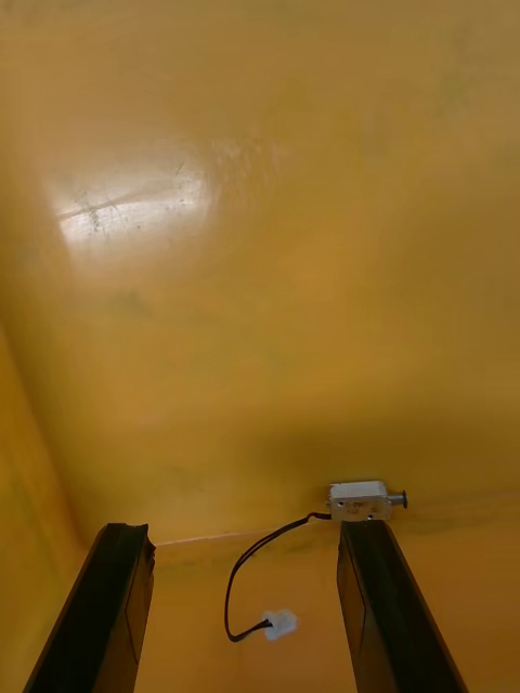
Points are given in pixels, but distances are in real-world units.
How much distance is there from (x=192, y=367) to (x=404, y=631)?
0.352 ft

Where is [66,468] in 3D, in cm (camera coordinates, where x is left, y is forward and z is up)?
(7.5, 17.4, -5.4)

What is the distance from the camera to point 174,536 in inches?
6.95

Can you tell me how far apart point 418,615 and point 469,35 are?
0.505ft

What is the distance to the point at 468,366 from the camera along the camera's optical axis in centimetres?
14.8

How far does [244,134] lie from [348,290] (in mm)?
62

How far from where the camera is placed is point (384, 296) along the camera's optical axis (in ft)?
0.479

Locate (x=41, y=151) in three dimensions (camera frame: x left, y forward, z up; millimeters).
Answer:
(72, 146, 64)

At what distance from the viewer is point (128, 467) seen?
17.1 cm

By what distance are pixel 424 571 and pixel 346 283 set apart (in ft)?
0.327

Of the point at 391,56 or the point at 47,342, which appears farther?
the point at 47,342

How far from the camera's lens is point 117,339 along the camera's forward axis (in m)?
0.160

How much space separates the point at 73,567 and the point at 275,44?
0.681ft

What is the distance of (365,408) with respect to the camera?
155mm

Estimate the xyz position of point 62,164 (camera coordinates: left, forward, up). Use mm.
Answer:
(65, 147, 60)

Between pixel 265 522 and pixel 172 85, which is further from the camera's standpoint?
pixel 265 522

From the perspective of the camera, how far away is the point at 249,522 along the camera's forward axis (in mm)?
171

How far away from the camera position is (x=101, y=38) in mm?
137

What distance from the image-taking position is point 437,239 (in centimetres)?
14.0

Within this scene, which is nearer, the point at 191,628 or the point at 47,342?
the point at 191,628

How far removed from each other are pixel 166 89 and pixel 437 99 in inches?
3.40
